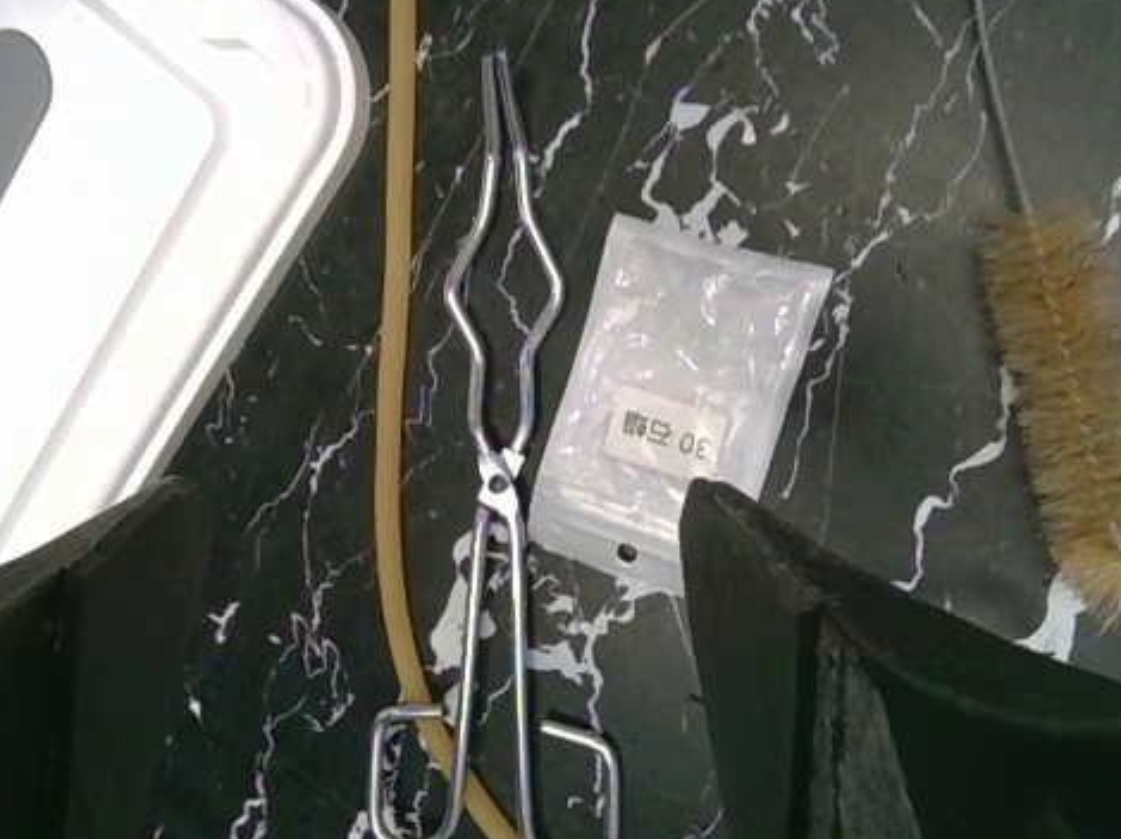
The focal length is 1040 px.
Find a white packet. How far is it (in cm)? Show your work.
Position in the image: (702, 311)
Edges: (625, 576), (722, 247)
Size in pixels = √((722 - 625)² + (576 - 247)²) = 343 px
Real size ≈ 9.4 cm
Distance from the camera = focal length × real size / size in pixels = 1040 × 9.4 / 343 = 28.5 cm
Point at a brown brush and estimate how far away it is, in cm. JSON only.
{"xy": [1117, 537], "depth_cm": 22.7}
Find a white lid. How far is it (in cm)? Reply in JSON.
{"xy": [22, 10], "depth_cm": 32.7}
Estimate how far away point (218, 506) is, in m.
0.337
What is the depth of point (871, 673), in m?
0.078
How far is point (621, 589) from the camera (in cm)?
29.2
